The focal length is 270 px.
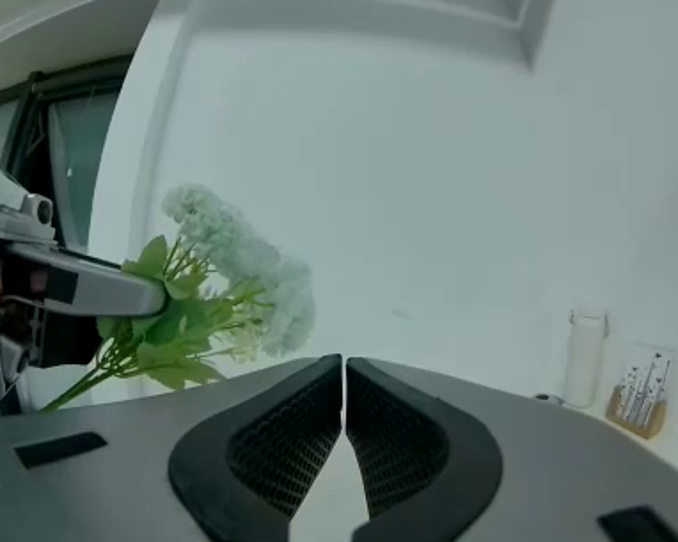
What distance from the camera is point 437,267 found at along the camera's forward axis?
523 mm

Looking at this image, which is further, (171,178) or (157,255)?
(171,178)

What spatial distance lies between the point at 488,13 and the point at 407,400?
988 mm

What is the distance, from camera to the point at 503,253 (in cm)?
53.1

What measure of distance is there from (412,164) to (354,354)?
39.9 cm

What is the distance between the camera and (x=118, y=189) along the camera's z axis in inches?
16.51

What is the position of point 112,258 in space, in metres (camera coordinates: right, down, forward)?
(-0.426, -0.007, 0.424)

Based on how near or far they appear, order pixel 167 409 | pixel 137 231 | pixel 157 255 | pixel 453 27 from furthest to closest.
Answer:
pixel 453 27 > pixel 137 231 > pixel 157 255 > pixel 167 409

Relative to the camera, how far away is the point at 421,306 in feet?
1.721

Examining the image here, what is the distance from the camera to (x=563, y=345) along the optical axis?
20.63 inches

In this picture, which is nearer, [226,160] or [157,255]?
[157,255]

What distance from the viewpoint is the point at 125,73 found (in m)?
0.662

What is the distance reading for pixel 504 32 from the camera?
0.507m

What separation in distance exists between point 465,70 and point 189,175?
27.34 inches

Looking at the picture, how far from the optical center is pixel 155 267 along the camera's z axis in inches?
6.32

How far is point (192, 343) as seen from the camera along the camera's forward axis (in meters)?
0.157

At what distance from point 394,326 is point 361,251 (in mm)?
161

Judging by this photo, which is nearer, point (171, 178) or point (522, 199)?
point (171, 178)

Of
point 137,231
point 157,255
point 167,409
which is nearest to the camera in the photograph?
point 167,409

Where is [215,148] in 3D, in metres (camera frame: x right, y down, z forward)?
(-0.255, -0.241, 0.479)

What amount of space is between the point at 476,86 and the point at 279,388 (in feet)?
2.411

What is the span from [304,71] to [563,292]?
779 millimetres

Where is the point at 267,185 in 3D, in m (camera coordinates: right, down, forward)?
(-0.141, -0.162, 0.491)
